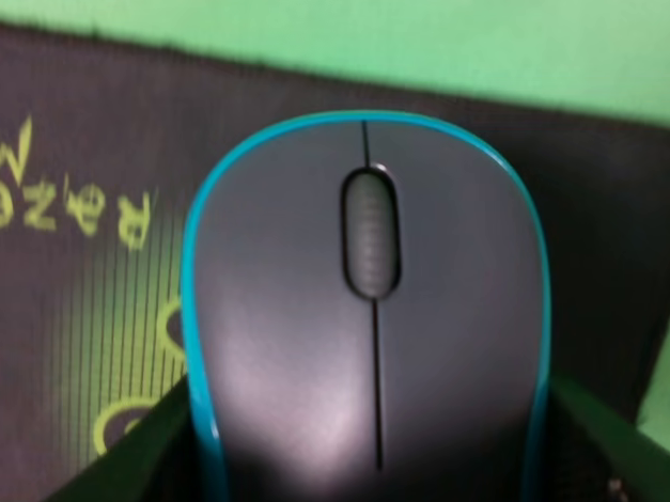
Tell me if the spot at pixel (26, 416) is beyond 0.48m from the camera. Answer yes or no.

No.

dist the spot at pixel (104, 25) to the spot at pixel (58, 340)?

Roughly 0.089m.

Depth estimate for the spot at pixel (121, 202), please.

Roughly 0.178m.

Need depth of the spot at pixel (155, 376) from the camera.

Roughly 0.191m.

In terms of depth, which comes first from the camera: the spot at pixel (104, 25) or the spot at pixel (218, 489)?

The spot at pixel (218, 489).

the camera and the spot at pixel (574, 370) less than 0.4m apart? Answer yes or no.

Yes.

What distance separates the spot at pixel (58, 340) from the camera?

Roughly 0.189m.

